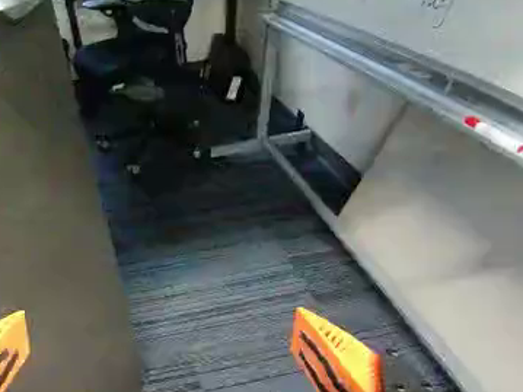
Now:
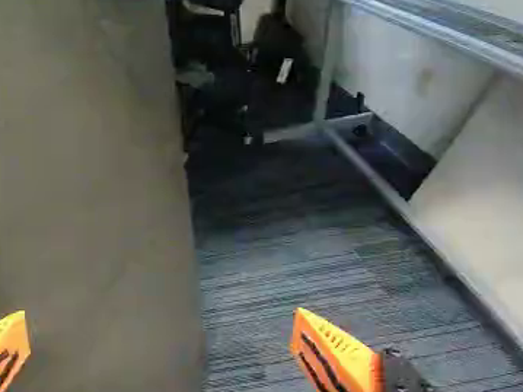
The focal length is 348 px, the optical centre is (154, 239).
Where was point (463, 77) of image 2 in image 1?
[382, 100]
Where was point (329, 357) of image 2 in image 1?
on the gripper
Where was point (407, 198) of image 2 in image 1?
[336, 213]
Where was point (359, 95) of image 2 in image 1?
[299, 113]
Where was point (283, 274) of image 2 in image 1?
[222, 284]
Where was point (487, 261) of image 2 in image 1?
[403, 271]
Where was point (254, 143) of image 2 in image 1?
[202, 157]
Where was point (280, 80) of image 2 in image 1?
[230, 97]
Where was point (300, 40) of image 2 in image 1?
[248, 59]
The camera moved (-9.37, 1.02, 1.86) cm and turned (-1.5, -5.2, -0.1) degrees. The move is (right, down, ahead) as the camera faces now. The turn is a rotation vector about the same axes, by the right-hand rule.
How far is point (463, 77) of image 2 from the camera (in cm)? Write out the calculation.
In image 1: (382, 100)
Lens distortion: too large to triangulate
Estimated depth ≈ 117.6 cm
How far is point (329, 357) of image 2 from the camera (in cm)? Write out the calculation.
In image 1: it moves with the camera, so can't triangulate
Estimated depth ≈ 14.5 cm
